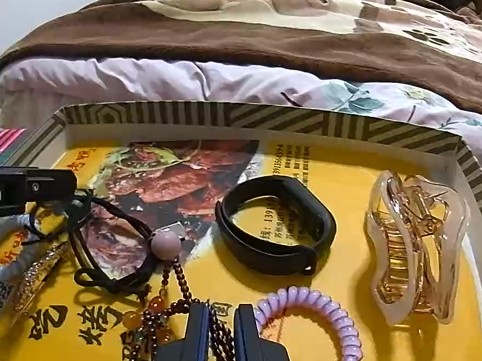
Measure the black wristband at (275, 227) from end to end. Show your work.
Real span: about 5.3 cm
Edges: (240, 261), (312, 193)
Span in the image = sqrt((312 - 240)^2 + (261 - 193)^2) = 99 px
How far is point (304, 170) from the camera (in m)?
0.222
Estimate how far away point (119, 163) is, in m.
0.245
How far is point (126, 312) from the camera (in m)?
0.158
